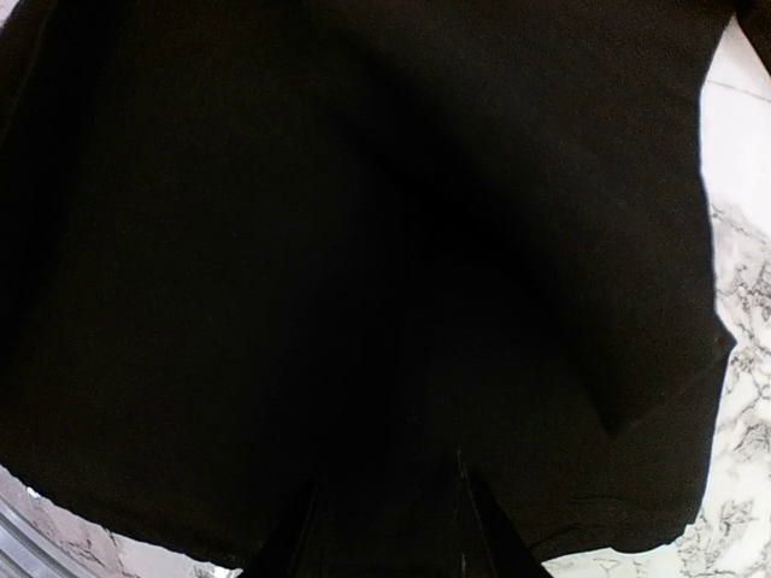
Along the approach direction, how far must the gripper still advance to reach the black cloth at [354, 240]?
Roughly 2.9 centimeters.
